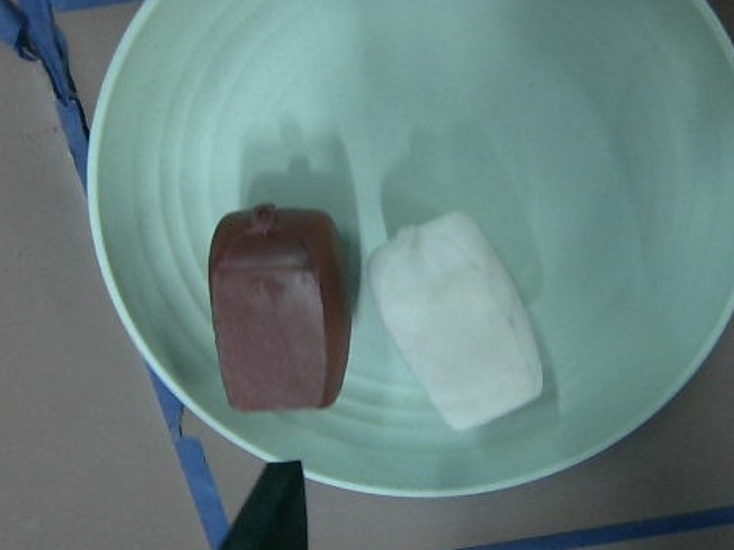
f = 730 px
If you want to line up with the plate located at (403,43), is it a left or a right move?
Left
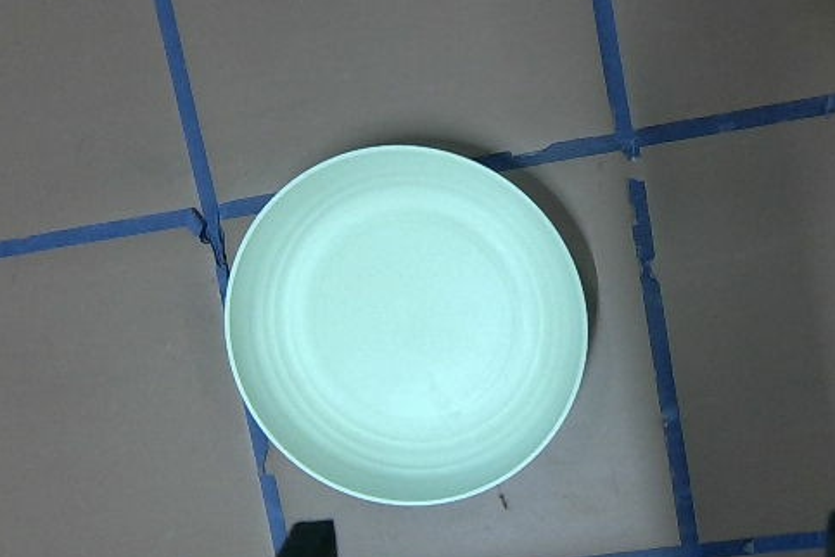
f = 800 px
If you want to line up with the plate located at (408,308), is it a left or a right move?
Left
